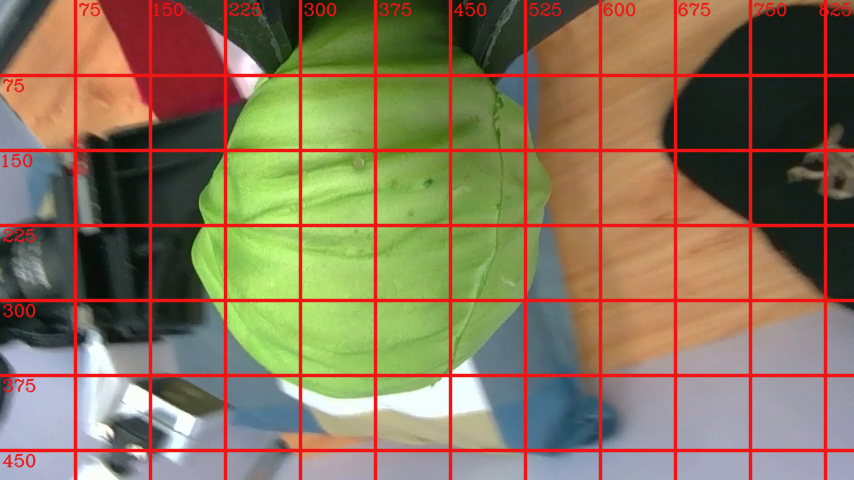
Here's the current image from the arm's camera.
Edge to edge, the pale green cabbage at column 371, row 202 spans 7 centimeters.
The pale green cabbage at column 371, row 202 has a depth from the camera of 10 centimeters.
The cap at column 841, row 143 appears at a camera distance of 39 centimeters.
